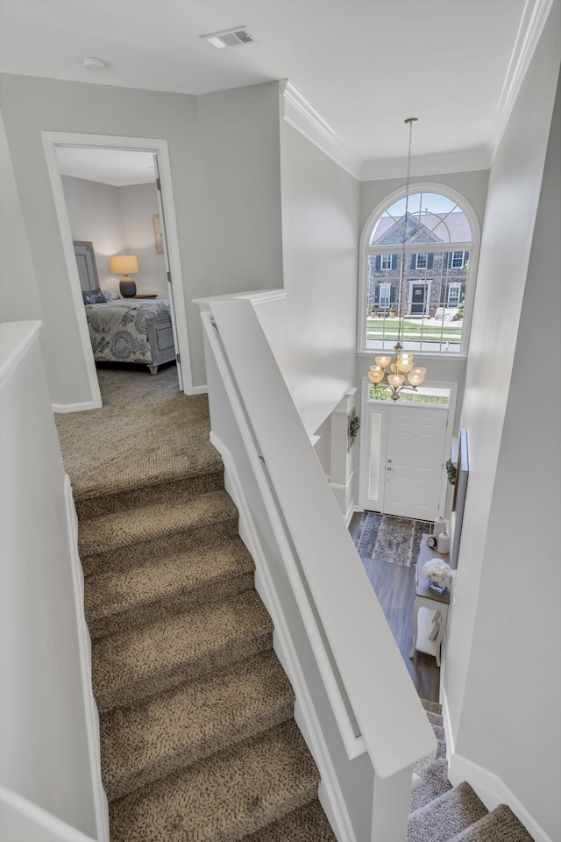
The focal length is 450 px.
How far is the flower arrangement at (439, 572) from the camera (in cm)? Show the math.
Endpoints: (422, 572), (452, 572)
Real size: about 26.8 cm
Size in the image = 452 - 422 = 30 px
Distance = focal length * real size / size in the image = 450 * 26.8 / 30 = 402.0 cm
